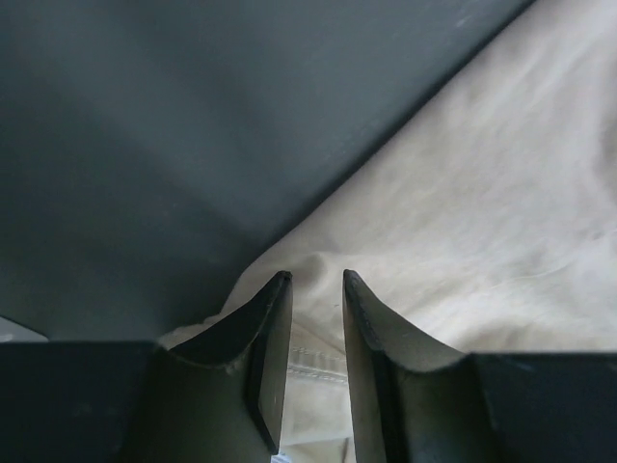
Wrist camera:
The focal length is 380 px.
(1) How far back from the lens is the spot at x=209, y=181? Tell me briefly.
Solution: The distance between the lens and the spot at x=209, y=181 is 14.3 centimeters.
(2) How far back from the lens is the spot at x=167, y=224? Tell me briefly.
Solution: The distance between the lens and the spot at x=167, y=224 is 14.8 centimeters.
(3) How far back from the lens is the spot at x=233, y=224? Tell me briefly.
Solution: The distance between the lens and the spot at x=233, y=224 is 15.2 centimeters.
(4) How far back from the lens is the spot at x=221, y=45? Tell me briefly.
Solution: The distance between the lens and the spot at x=221, y=45 is 12.3 centimeters.
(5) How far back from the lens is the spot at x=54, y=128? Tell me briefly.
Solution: The distance between the lens and the spot at x=54, y=128 is 12.6 centimeters.
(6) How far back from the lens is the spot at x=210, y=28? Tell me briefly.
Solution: The distance between the lens and the spot at x=210, y=28 is 12.1 centimeters.
